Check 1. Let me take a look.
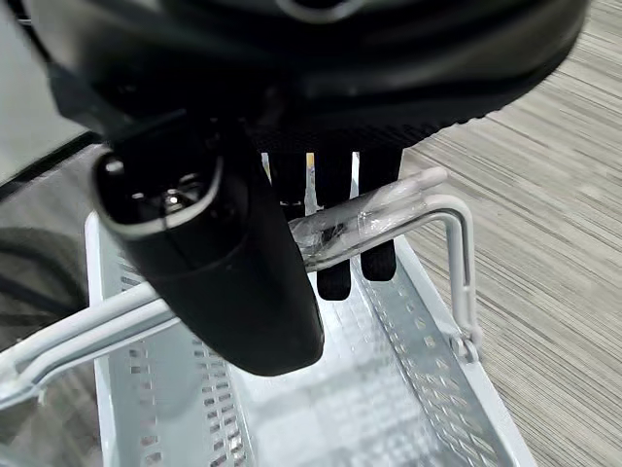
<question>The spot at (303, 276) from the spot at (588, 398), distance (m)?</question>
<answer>Approximately 0.805 m.</answer>
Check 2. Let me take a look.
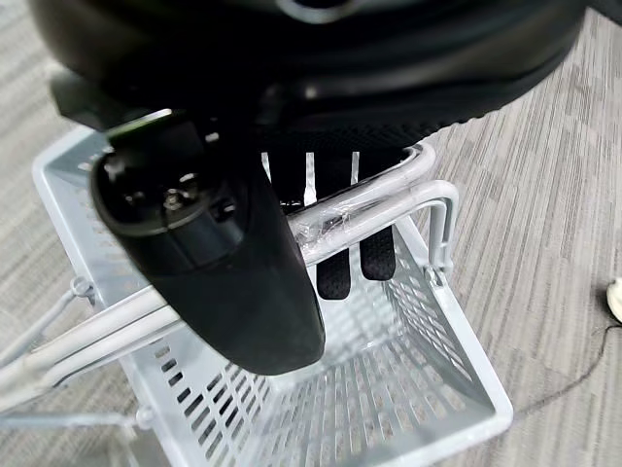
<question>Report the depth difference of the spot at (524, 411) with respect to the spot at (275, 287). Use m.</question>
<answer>Around 0.613 m deeper.</answer>
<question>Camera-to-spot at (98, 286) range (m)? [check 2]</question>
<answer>That's 0.234 m.</answer>
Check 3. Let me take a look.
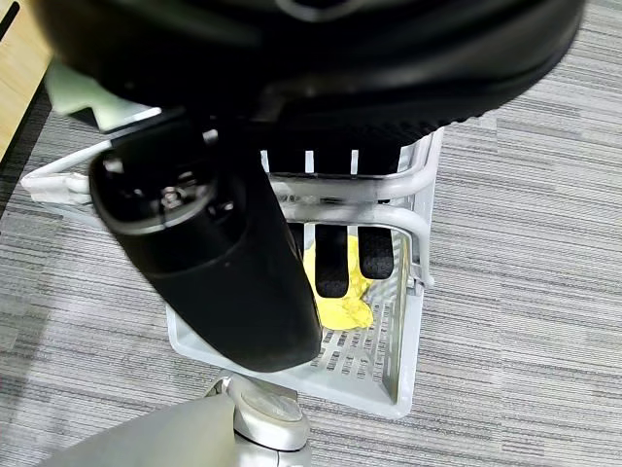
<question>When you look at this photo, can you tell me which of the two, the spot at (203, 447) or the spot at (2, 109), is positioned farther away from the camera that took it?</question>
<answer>The spot at (2, 109) is farther.</answer>
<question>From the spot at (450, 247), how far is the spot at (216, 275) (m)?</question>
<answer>Straight line: 0.710 m.</answer>
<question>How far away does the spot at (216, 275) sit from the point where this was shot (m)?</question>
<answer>Estimated at 0.053 m.</answer>
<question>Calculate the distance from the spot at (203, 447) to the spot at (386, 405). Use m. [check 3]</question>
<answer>Best guess: 0.176 m.</answer>
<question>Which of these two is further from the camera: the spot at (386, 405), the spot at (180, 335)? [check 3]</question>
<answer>The farther one is the spot at (180, 335).</answer>
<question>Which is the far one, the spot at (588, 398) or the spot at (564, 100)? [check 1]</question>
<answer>The spot at (564, 100).</answer>
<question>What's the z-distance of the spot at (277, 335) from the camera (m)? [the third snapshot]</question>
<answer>I'd say 0.072 m.</answer>
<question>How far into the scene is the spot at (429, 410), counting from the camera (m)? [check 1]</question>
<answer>Roughly 0.300 m.</answer>
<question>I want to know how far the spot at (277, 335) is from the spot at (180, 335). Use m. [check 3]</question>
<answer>I get 0.299 m.</answer>
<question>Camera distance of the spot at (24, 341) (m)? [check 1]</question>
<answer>That's 0.105 m.</answer>
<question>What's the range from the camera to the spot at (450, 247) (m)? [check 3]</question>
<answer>I'd say 0.675 m.</answer>
